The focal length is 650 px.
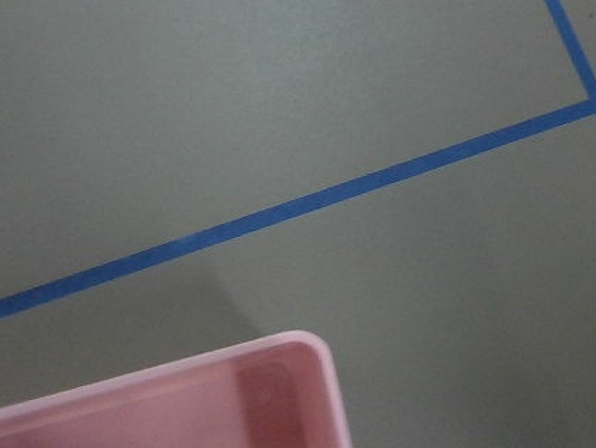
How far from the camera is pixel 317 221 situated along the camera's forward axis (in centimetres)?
38.2

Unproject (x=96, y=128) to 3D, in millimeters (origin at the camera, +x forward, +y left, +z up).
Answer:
(382, 118, 56)

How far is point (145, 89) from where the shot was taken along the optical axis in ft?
1.28

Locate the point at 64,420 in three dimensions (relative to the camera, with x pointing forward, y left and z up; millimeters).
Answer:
(346, 122, -103)

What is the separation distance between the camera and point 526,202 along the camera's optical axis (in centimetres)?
39.3

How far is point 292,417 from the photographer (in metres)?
0.35

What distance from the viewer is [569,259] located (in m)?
0.39

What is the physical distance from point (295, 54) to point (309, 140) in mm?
56

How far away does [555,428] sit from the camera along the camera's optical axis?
1.212 ft

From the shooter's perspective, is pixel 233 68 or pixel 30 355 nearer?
pixel 30 355

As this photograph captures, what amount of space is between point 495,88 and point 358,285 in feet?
0.50

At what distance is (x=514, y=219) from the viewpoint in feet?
1.28

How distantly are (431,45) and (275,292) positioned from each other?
0.18m

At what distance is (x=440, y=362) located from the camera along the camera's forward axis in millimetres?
372

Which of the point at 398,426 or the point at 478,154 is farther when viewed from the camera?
the point at 478,154

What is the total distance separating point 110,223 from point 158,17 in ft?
0.43

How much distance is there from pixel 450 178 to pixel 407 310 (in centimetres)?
8.5

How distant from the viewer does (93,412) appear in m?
0.35

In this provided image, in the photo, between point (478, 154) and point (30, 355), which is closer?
point (30, 355)

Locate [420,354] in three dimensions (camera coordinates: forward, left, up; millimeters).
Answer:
(372, -70, -74)

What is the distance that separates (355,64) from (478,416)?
220 mm
